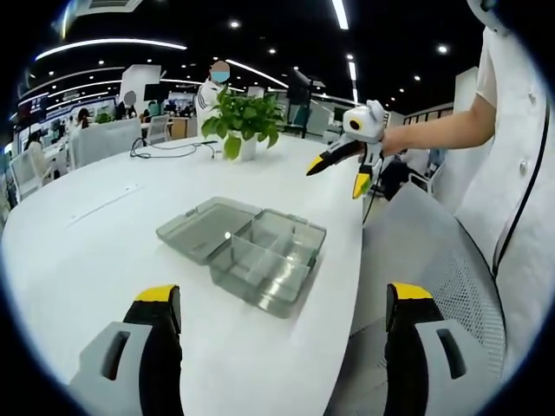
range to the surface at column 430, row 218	8.9 inches.
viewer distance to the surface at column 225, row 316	6.9 inches.
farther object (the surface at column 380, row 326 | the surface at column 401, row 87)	The surface at column 401, row 87.
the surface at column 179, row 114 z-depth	161.0 inches.
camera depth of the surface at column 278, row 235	12.8 inches.
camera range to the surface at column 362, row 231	15.9 inches.
